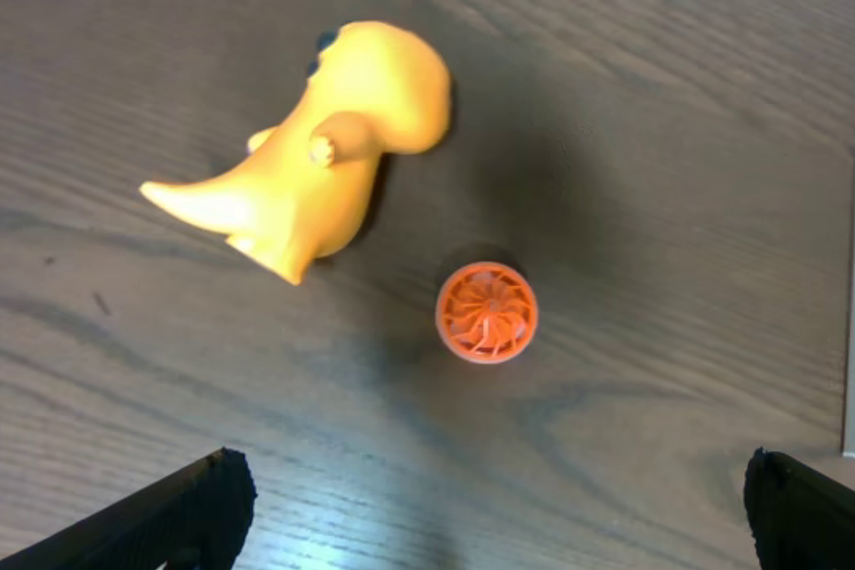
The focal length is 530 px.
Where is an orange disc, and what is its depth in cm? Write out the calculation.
Pixel: (487, 301)
Edges: (437, 312), (537, 312)
Size in pixels = 537 − 437 = 100 px
Actual size ≈ 5.1 cm
Distance from the camera = focal length × actual size / size in pixels = 530 × 5.1 / 100 = 27.0 cm
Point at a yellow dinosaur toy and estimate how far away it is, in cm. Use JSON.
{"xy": [286, 203], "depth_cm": 22.4}
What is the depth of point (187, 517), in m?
0.08
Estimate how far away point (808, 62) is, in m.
0.35
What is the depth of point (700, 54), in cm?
34.2
